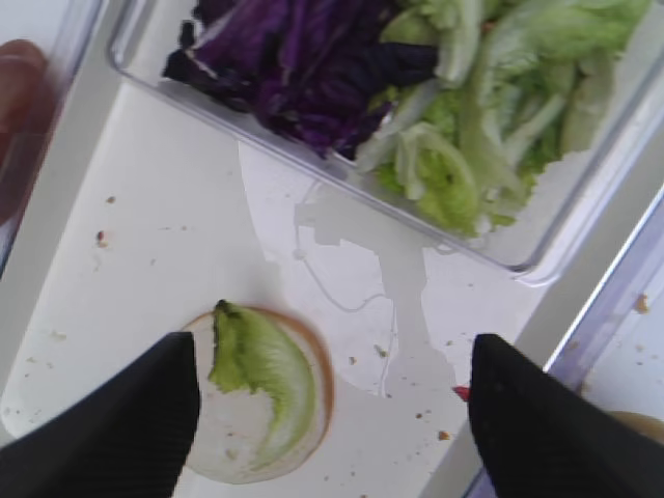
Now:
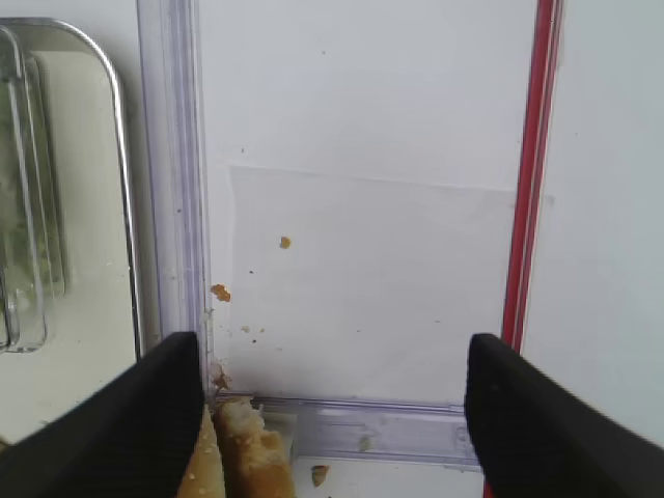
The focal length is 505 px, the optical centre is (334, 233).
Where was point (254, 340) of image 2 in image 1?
[640, 363]
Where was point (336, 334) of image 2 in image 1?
out of view
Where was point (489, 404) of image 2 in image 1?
on the gripper
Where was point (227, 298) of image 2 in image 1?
[642, 311]
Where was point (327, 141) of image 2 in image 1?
out of view
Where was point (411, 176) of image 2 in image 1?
out of view
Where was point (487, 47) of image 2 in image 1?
out of view
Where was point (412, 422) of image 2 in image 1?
out of view
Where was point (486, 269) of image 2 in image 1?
out of view
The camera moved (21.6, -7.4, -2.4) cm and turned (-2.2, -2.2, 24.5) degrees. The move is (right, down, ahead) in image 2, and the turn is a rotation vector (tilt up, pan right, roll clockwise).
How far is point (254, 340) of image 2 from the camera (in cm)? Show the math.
In image 1: (640, 363)
Lens distortion: small
With the camera's turn undone = (640, 363) rotated by (2.2, 2.2, -24.5) degrees = (689, 201)
Parallax in x = 689 − 254 = 435 px
Pixels from centre = 689 − 334 = 355 px
Depth = (focal length × move right − pixels from centre × move ahead) / parallax = (505 × 21.6 − 355 × (-2.4)) / 435 = (10908 − (-852)) / 435 = 11760 / 435 = 27.0 cm
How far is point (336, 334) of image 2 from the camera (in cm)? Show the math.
In image 1: out of view, so can't triangulate
Depth by eye ≈ 26.8 cm
